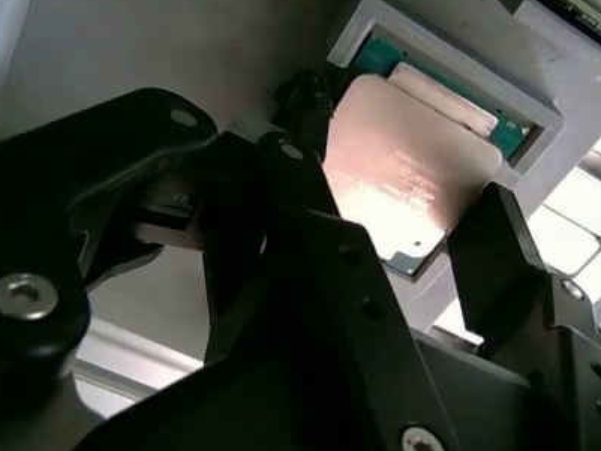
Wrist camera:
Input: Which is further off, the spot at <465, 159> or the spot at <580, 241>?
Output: the spot at <580, 241>
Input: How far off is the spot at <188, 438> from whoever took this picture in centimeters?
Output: 6.5 cm
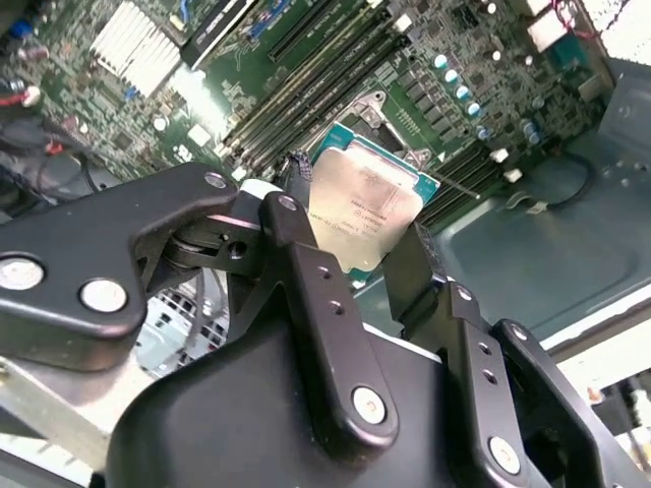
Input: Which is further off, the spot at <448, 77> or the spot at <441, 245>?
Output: the spot at <441, 245>
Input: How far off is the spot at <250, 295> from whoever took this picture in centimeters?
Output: 10.5 cm
